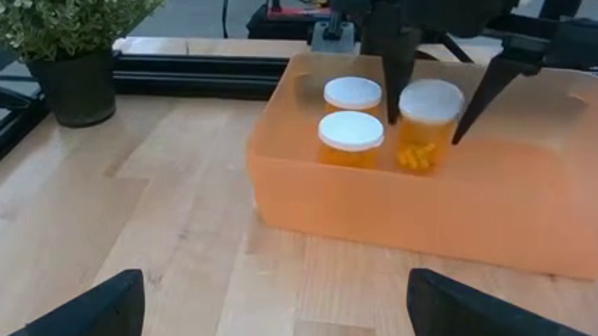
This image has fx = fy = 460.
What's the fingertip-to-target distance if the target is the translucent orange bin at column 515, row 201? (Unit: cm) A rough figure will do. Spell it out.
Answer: Twenty-two centimetres
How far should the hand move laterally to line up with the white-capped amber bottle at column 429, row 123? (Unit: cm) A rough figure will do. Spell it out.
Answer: Right fourteen centimetres
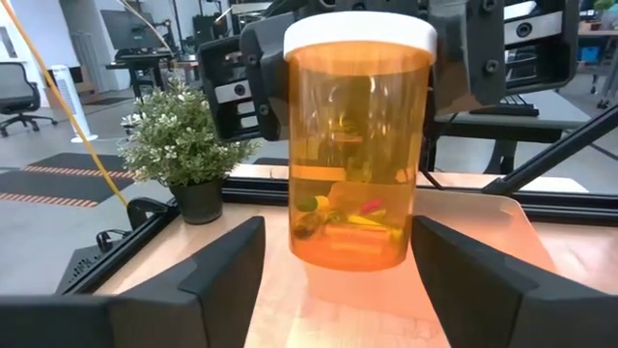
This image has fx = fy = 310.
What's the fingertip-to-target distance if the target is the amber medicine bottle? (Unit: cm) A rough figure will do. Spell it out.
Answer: Three centimetres
